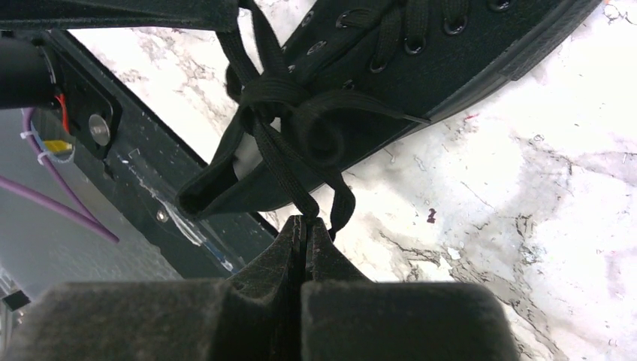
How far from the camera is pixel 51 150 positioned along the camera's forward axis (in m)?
0.372

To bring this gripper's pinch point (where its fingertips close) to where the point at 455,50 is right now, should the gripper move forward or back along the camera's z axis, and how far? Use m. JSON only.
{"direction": "back", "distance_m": 0.020}

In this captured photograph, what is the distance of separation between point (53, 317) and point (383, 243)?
196 mm

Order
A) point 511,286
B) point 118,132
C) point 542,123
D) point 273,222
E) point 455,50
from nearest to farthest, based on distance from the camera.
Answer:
point 455,50, point 542,123, point 511,286, point 273,222, point 118,132

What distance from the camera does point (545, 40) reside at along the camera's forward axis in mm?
123

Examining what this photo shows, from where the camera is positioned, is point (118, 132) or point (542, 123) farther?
point (118, 132)

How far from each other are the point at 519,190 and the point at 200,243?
9.95 inches

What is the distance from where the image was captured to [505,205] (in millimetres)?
173

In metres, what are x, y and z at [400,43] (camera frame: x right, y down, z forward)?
(0.032, -0.056, 0.130)

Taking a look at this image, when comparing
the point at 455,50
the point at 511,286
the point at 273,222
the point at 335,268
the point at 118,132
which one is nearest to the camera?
the point at 335,268

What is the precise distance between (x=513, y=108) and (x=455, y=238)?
7.8 cm

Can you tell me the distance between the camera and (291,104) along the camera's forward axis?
0.429ft

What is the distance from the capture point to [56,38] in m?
0.308

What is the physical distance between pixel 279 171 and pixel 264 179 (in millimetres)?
26

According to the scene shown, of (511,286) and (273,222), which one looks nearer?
(511,286)

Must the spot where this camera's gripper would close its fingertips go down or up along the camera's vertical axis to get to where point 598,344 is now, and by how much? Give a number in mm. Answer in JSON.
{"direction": "down", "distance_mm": 68}

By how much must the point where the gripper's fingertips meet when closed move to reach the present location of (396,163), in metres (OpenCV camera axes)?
(0.051, -0.030, 0.044)

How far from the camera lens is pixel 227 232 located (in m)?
0.280

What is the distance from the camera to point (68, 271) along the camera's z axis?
459mm

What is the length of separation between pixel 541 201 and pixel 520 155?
1.03 inches

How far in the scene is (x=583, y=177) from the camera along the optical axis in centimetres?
15.4

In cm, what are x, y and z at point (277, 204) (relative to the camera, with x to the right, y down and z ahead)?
(-2.6, 1.4, 20.0)

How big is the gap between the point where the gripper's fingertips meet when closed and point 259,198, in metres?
0.046

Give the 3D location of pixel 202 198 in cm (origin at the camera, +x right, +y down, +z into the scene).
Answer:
(-6.5, 0.9, 18.1)

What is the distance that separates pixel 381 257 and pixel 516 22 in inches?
5.93

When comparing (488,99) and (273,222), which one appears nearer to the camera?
(488,99)

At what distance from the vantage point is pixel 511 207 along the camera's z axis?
17.2 centimetres
